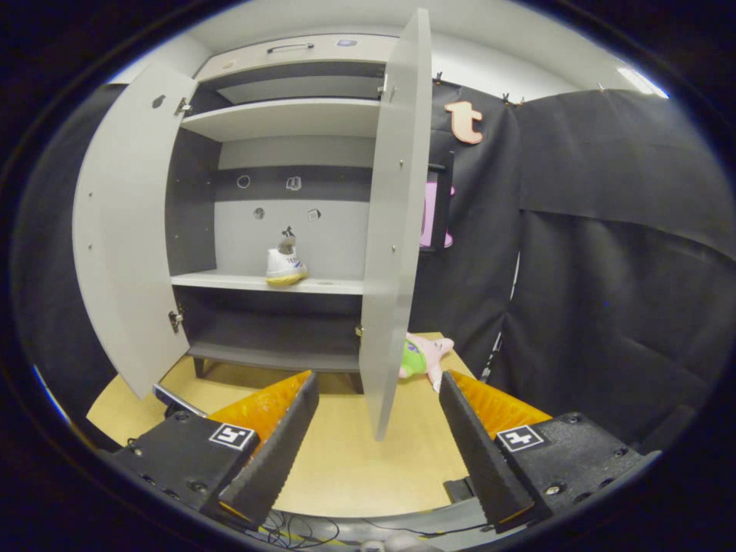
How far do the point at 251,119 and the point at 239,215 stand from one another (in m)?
0.351

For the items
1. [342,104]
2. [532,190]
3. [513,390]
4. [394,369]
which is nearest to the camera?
[394,369]

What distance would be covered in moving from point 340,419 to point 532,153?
4.400 feet

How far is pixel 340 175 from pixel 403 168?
530 millimetres

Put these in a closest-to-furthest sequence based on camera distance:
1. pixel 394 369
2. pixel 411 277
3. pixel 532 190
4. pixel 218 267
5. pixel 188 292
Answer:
1. pixel 411 277
2. pixel 394 369
3. pixel 188 292
4. pixel 218 267
5. pixel 532 190

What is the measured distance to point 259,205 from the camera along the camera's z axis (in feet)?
2.238

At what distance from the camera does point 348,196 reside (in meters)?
0.707

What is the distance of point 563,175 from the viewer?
0.662 metres

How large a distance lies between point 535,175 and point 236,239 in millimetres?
1234

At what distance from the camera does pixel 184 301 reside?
48.6 centimetres

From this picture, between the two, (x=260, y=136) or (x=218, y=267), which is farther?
(x=218, y=267)

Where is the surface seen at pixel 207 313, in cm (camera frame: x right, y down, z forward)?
(-48.9, 12.4, 61.6)

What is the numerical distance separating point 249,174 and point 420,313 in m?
0.937

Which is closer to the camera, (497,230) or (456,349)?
(497,230)

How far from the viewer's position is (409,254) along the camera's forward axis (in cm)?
22.3

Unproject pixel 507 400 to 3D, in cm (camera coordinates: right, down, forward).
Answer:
(6.8, 6.9, 9.0)

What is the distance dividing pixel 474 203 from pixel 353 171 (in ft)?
1.873

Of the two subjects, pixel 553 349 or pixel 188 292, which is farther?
pixel 553 349

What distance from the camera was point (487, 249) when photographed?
3.323 ft

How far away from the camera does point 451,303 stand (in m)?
1.084

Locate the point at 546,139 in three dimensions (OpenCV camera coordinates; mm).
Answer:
(770, -690, 683)

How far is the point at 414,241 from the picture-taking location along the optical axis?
0.219 metres

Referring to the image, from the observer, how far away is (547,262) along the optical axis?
85.1cm
